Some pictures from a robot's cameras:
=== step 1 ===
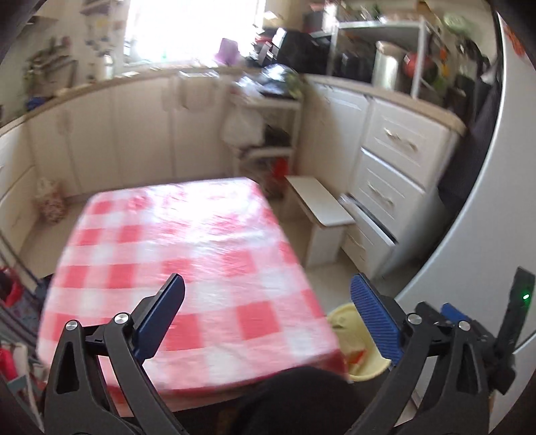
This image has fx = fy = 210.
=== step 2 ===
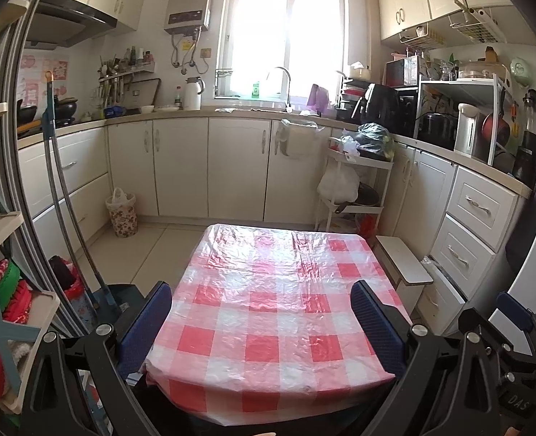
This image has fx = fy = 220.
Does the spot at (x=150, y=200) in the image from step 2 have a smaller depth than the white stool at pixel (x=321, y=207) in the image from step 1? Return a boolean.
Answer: false
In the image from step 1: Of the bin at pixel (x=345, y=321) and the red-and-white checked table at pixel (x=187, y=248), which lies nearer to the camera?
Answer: the red-and-white checked table
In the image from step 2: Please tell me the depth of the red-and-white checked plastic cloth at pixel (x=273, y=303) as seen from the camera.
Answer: 41.8 cm
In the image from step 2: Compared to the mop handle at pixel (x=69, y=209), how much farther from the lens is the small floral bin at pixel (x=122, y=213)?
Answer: 70.9 cm
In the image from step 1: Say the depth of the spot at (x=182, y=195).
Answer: 49.5 cm
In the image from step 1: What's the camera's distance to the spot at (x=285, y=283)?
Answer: 32.5 cm
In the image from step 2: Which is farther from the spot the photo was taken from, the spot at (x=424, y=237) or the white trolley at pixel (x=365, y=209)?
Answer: the white trolley at pixel (x=365, y=209)
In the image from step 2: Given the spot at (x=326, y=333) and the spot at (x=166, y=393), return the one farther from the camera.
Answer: the spot at (x=326, y=333)
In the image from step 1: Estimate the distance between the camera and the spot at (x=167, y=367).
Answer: 18.6 cm
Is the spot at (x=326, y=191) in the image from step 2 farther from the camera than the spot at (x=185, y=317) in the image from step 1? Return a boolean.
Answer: true
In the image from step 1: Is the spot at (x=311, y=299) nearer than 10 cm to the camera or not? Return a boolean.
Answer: false
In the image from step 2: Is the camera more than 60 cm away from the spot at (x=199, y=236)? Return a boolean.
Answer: true
